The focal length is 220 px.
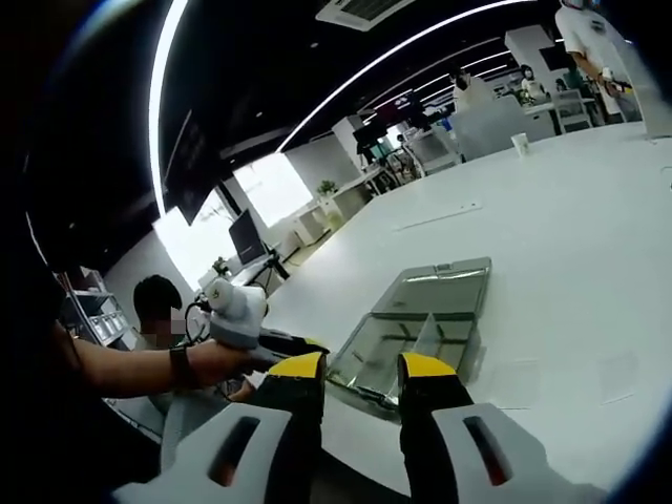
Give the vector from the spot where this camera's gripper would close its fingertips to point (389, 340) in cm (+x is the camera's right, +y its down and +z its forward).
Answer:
(4.0, 6.9, 18.1)

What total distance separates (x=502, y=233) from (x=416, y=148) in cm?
206.9

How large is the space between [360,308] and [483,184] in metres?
0.553

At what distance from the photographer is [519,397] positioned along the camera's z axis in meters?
0.131

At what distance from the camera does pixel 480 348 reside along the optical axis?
21.0 cm

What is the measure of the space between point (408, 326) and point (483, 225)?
0.965 ft

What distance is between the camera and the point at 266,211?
15.910ft

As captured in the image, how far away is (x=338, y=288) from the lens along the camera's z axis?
56.5 cm

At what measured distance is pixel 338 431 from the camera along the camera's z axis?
0.209 meters

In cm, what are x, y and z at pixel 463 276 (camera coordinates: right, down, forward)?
(16.4, 3.0, 30.4)

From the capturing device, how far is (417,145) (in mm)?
2039

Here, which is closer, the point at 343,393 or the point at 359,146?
the point at 343,393

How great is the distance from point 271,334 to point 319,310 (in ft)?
0.709

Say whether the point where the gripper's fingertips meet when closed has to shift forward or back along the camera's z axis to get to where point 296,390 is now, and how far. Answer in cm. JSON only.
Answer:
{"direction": "back", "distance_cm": 5.8}

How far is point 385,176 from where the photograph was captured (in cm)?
442.0

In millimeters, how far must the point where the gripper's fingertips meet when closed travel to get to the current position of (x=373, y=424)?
152

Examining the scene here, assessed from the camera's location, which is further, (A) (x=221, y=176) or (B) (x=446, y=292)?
(A) (x=221, y=176)

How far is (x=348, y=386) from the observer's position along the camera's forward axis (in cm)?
21.8

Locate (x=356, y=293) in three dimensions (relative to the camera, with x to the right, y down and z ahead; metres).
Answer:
(0.005, 0.082, 0.489)

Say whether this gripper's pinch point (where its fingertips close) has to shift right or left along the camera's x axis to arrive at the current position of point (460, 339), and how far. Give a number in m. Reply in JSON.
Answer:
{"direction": "right", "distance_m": 0.117}

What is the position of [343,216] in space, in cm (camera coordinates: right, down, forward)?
(-20.7, -78.4, 430.8)

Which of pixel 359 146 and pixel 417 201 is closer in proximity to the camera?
pixel 417 201

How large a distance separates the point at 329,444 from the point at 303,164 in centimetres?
604.0

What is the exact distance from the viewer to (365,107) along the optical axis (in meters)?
5.268

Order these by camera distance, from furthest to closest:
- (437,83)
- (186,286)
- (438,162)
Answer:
(437,83) > (186,286) > (438,162)

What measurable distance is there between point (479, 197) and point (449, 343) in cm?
46.6

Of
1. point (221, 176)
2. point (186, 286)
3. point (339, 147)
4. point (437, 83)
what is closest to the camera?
point (221, 176)
